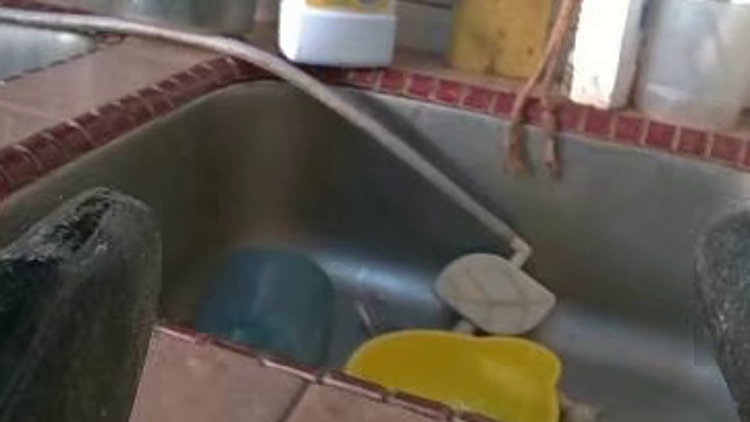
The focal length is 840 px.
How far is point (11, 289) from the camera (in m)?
0.07
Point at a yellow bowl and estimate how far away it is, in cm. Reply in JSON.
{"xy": [497, 377], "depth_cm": 45.8}
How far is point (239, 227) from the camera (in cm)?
57.0
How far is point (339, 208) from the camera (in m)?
0.59
